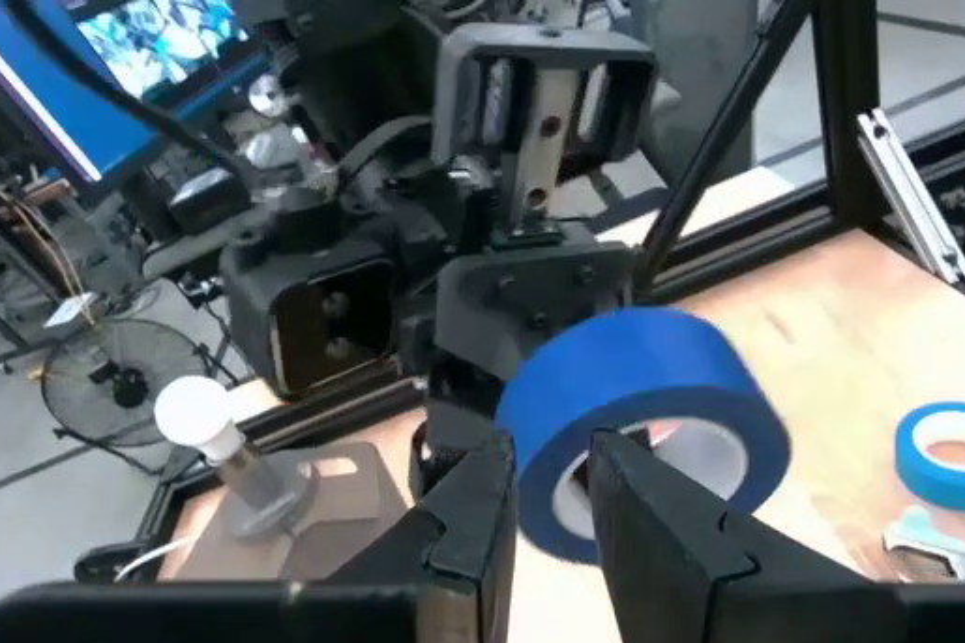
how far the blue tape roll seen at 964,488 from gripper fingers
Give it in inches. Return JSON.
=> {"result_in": 13.0}
